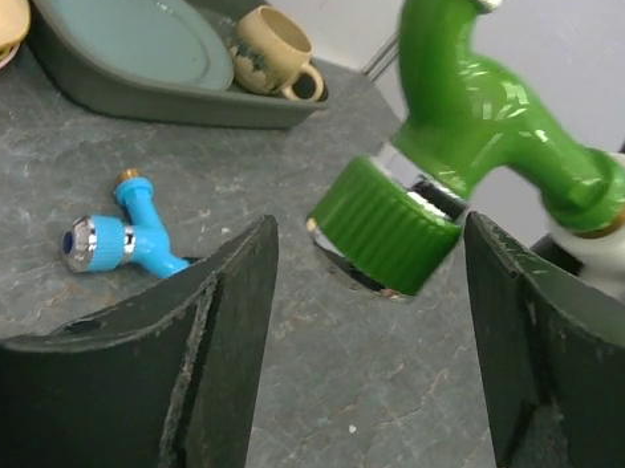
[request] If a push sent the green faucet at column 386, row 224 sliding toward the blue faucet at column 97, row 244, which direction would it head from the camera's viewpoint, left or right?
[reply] Left
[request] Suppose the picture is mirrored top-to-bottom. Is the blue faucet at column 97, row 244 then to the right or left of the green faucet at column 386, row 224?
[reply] Left
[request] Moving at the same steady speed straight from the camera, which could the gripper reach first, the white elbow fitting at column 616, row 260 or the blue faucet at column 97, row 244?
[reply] The white elbow fitting
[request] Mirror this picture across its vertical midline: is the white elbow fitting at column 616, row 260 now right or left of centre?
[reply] Left
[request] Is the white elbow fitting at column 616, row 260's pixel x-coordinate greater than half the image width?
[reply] Yes
